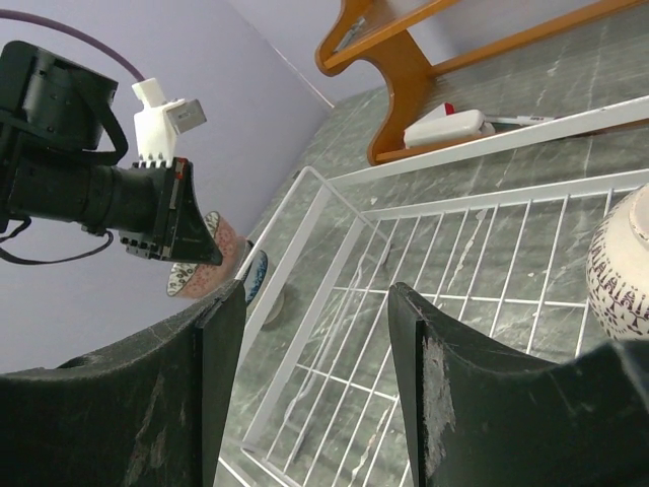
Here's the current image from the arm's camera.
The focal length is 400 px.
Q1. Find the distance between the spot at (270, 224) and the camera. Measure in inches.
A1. 14.7

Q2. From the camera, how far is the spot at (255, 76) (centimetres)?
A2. 80.6

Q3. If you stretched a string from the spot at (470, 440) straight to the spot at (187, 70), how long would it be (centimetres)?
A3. 81.0

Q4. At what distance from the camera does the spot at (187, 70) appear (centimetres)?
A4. 73.4

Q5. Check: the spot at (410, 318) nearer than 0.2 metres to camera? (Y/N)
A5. Y

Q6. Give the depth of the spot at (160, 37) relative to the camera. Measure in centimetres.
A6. 70.4

